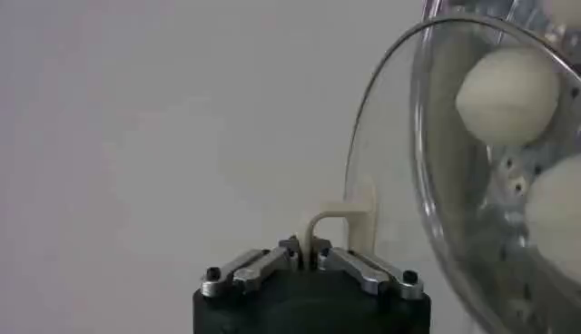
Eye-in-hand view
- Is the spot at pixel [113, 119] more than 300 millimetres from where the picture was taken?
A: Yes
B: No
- A: Yes
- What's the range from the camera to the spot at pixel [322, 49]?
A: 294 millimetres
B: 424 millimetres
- B: 424 millimetres
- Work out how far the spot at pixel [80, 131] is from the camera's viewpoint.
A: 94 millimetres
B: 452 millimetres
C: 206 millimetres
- B: 452 millimetres
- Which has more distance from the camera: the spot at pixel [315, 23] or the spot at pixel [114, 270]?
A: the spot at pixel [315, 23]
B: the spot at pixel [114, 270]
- B: the spot at pixel [114, 270]
